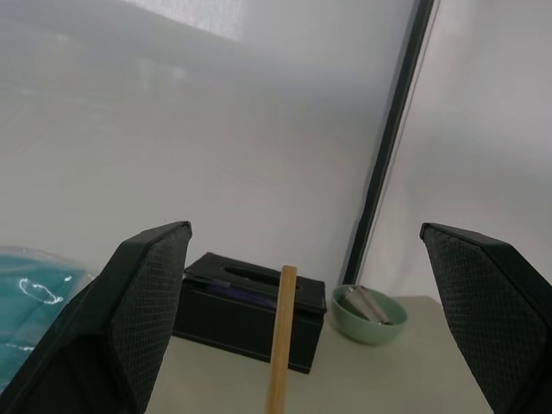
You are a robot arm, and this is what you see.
Who is nearer to the camera, point (366, 261) or point (389, 73)?
I'd say point (389, 73).
Report the depth value at point (417, 71).
Roughly 0.848 m.
How much distance lies between point (389, 73) and point (348, 261), point to point?
Looks like 0.503 m.
Please identify which of point (164, 281) and point (348, 261) is nearest the camera.
It's point (164, 281).
Could you check which is nearer to the camera, point (145, 316) or point (179, 252)?
Point (145, 316), it seems.
